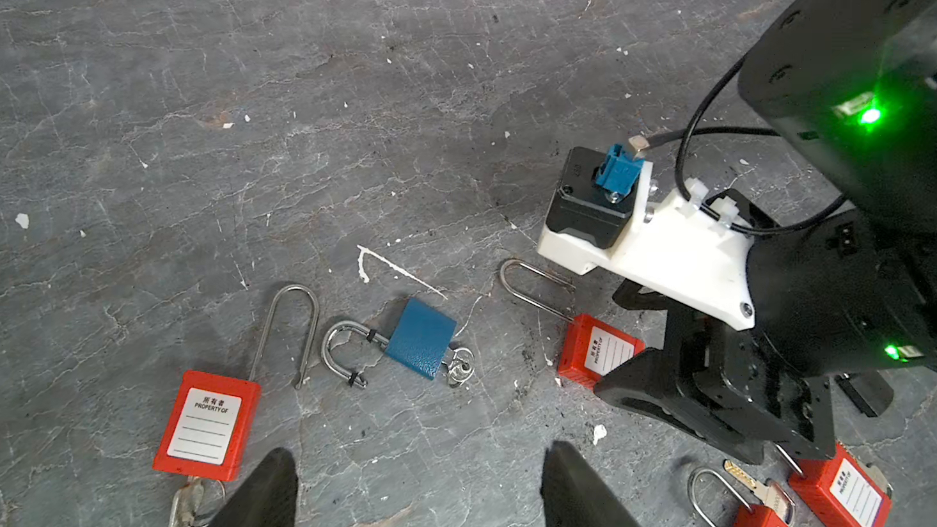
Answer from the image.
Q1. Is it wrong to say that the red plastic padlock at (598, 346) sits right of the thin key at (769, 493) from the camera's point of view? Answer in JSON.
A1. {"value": "yes"}

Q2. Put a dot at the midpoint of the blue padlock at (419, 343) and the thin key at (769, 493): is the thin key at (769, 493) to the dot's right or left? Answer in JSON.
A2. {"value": "right"}

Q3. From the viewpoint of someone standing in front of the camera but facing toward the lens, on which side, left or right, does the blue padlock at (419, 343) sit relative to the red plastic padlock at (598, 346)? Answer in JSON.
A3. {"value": "right"}

